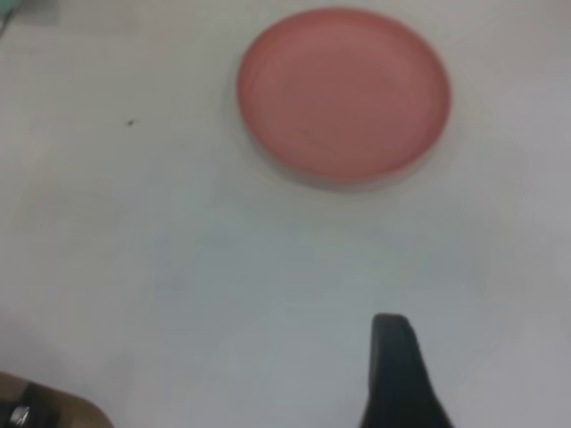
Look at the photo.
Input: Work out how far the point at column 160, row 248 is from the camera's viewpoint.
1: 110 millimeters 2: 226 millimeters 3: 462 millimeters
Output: 3
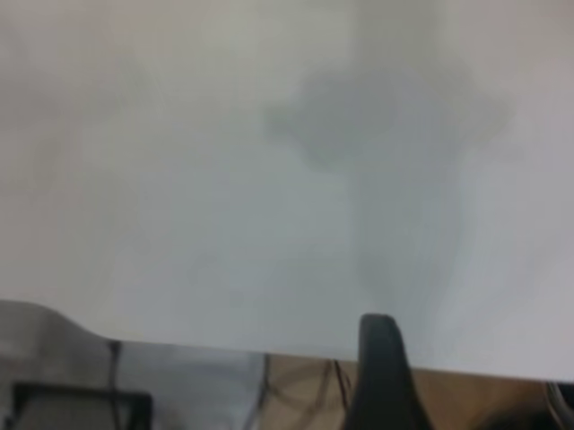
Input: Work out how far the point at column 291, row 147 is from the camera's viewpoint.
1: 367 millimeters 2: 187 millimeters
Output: 1
